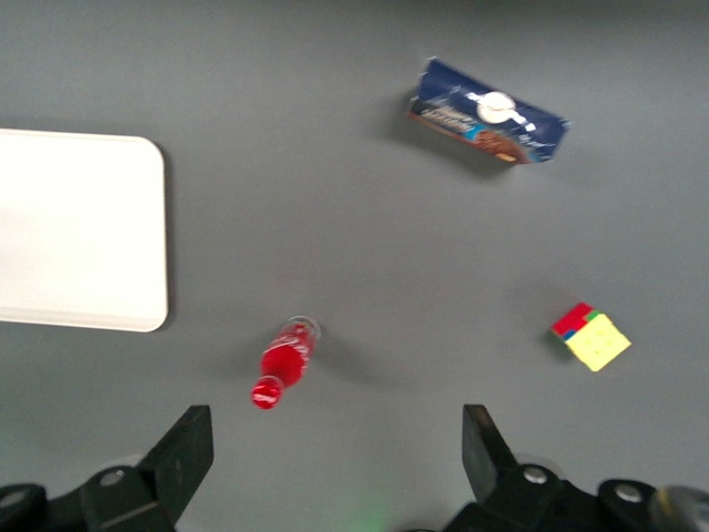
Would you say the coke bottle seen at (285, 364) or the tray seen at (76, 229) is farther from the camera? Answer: Probably the tray.
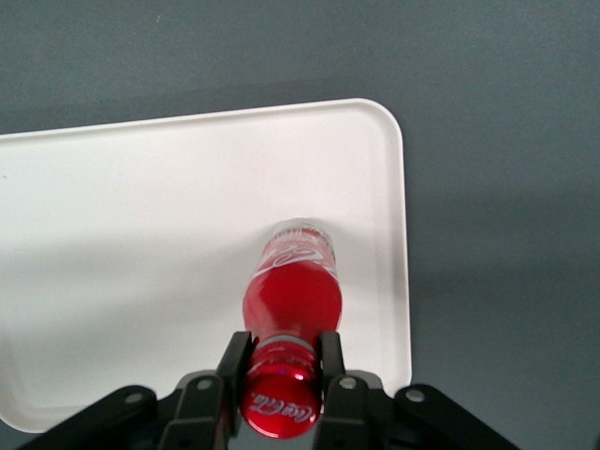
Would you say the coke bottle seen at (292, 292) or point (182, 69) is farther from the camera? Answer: Probably point (182, 69).
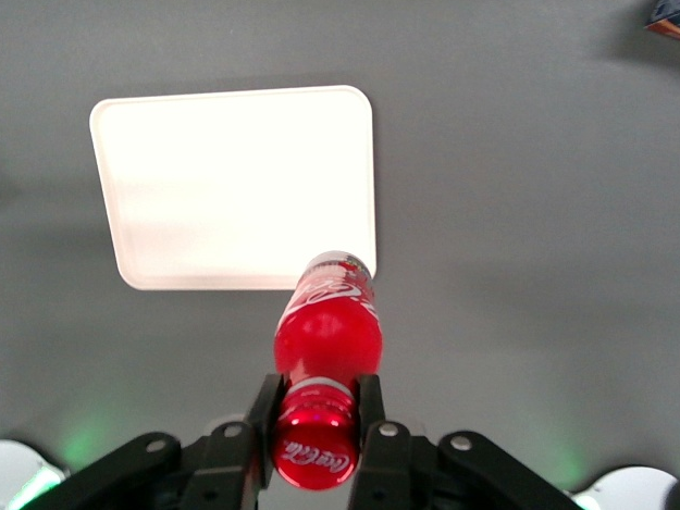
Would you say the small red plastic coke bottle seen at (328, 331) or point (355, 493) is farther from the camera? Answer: Probably the small red plastic coke bottle seen at (328, 331).
